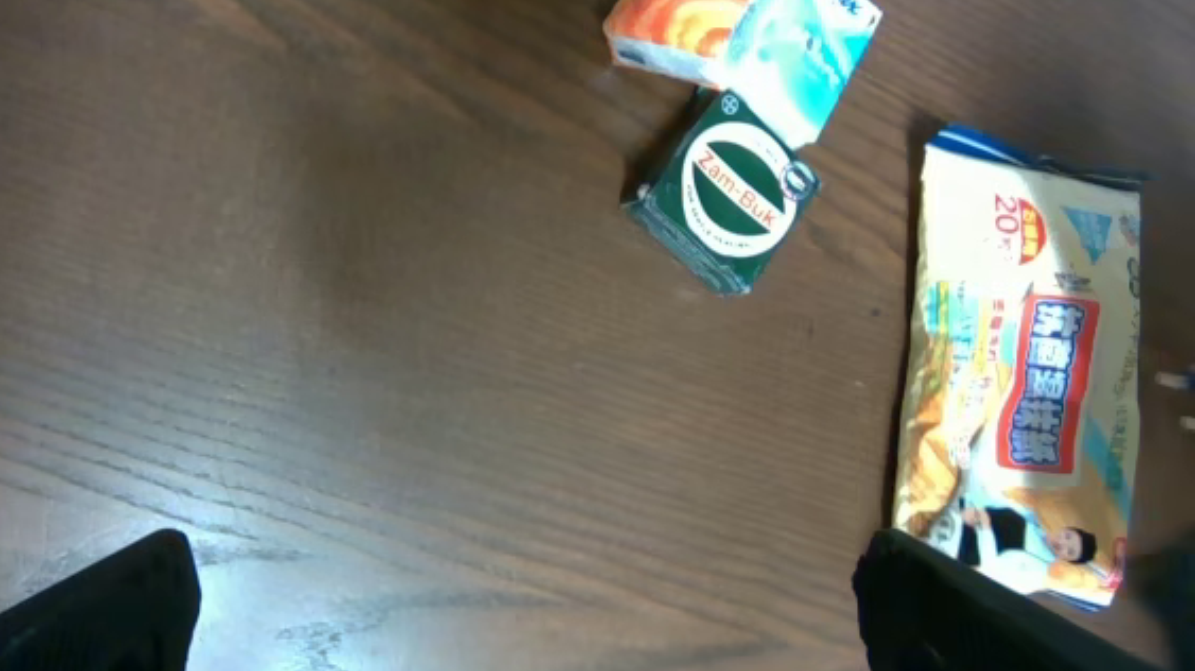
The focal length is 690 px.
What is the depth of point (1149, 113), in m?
0.386
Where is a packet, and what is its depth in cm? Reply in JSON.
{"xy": [720, 204], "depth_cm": 28.4}
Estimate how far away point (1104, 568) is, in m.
0.346
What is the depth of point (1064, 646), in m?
0.062
